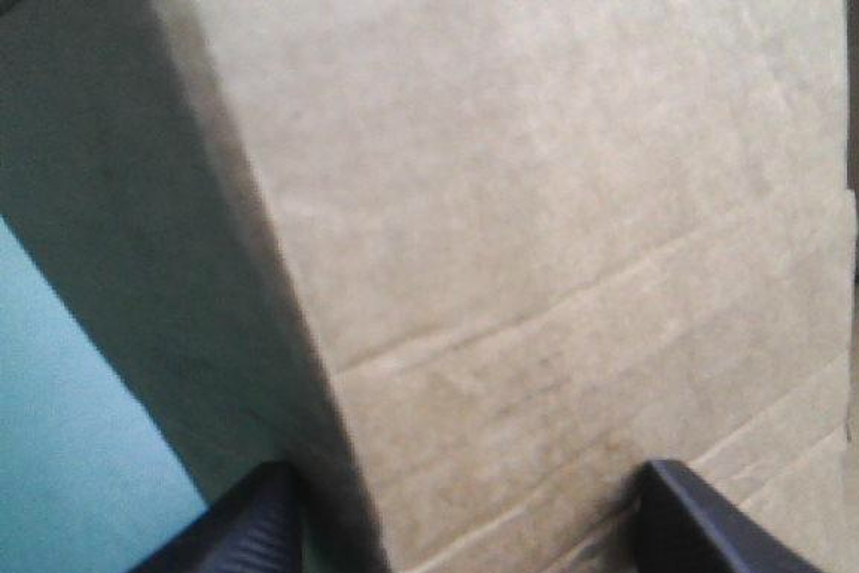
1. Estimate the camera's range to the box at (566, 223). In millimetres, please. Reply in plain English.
I'd estimate 100 millimeters.
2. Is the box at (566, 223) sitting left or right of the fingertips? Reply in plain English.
From what I can see, right.
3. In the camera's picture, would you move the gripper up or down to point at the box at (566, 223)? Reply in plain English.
Go up.
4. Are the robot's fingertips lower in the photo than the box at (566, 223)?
Yes.
